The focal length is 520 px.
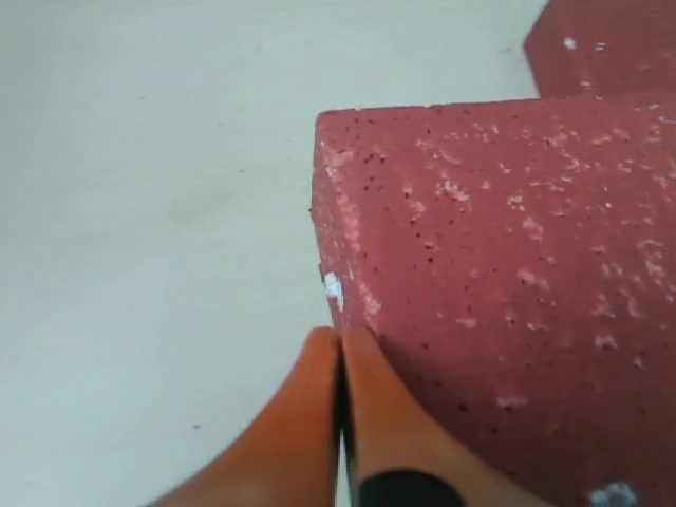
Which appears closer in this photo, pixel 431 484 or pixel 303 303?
pixel 431 484

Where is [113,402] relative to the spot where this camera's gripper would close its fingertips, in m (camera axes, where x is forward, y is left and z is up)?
(0.145, 0.114, -0.055)

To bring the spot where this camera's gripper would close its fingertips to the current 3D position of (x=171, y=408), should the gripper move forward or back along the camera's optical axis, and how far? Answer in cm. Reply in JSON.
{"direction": "forward", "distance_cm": 14.8}

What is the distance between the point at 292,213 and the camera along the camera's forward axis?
31.5 cm

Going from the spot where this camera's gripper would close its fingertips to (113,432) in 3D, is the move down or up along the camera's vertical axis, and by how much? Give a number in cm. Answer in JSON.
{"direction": "down", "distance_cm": 6.8}

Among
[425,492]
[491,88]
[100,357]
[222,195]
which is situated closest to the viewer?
[425,492]

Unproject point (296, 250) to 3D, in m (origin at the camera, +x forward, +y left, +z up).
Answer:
(0.306, 0.024, -0.012)

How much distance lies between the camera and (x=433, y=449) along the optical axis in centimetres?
7.0

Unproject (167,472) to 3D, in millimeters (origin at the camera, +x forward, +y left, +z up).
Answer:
(256, 82, -118)

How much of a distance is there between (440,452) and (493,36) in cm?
37.6

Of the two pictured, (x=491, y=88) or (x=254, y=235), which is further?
(x=491, y=88)

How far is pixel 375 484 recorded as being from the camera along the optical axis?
0.201 ft

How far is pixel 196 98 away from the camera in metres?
0.336

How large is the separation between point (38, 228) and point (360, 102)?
0.685ft

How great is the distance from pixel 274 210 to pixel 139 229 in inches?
3.04

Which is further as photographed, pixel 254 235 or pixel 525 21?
pixel 525 21

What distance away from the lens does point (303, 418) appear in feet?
0.258

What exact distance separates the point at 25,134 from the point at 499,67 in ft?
1.032

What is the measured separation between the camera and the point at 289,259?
0.304m

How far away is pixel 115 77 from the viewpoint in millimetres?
334

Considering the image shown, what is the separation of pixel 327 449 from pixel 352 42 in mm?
339

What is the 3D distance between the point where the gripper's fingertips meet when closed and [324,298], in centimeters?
17.9

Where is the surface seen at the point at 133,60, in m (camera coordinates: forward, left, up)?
(0.341, 0.132, 0.110)

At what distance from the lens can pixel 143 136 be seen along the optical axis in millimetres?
321

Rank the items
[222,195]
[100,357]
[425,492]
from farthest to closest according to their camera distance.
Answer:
[222,195]
[100,357]
[425,492]

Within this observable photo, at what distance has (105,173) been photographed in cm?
30.9

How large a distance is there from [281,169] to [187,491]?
0.898 feet
